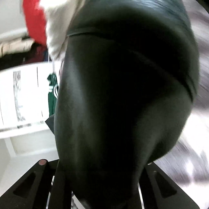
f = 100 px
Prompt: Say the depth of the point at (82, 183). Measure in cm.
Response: 5.5

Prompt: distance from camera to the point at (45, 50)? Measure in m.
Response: 1.319

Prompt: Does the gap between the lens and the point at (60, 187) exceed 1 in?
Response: Yep

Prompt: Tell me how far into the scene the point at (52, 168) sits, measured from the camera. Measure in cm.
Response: 6.5

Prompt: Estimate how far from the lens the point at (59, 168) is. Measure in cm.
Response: 6.0

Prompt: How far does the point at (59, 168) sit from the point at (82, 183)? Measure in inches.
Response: 0.9

